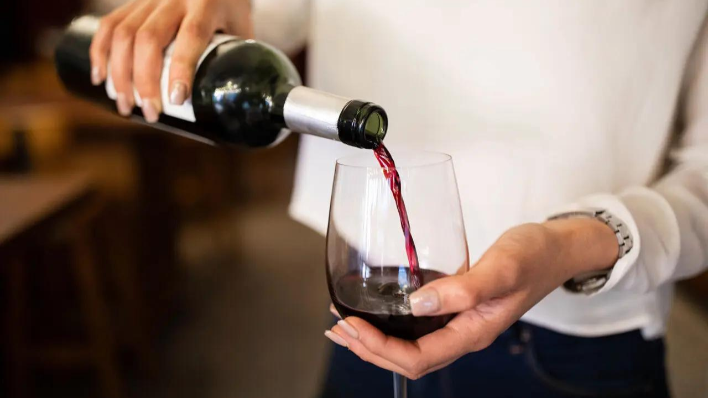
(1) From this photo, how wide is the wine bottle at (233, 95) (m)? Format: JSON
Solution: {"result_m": 0.074}
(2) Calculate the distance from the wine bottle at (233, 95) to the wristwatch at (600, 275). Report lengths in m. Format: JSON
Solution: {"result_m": 0.291}
